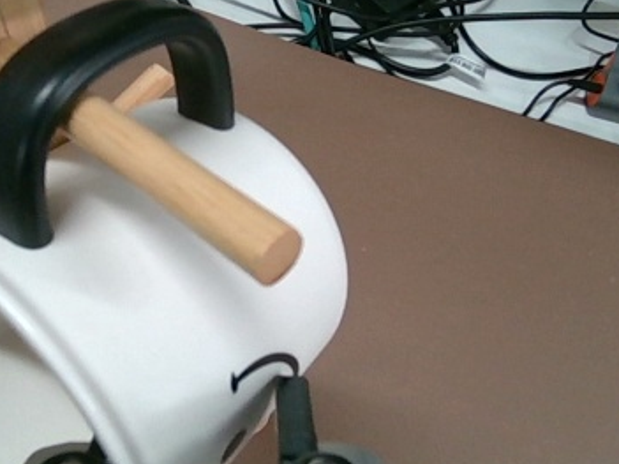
1. Where along the depth axis is the cup located at <134, 323>, counting from the camera?
A: 13cm
B: 26cm
A: 13cm
2. Where along the depth axis is point <196, 254>, counting from the camera?
A: 7cm
B: 9cm
C: 4cm
D: 14cm
D: 14cm
3. Where along the depth axis is point <110, 149>, counting from the camera?
A: 11cm
B: 5cm
C: 23cm
A: 11cm
4. Where along the depth axis is point <547, 334>, counting from the camera?
A: 48cm
B: 83cm
A: 48cm
5. Where along the depth axis is point <378, 205>, counting from the camera?
A: 500cm
B: 49cm
C: 230cm
D: 106cm
B: 49cm
